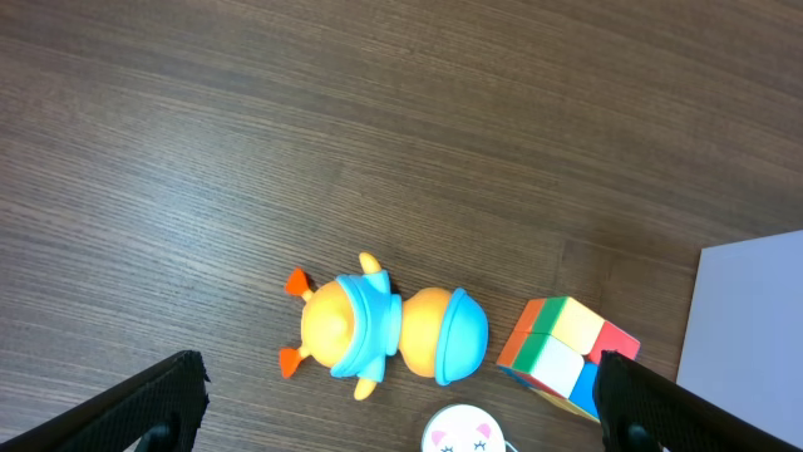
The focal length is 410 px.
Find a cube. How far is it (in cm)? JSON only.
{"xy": [615, 340], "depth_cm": 22.4}
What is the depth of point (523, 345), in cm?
23.8
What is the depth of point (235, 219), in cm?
26.2
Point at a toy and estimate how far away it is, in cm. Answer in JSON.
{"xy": [358, 324], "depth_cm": 20.9}
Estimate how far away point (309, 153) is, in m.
0.28
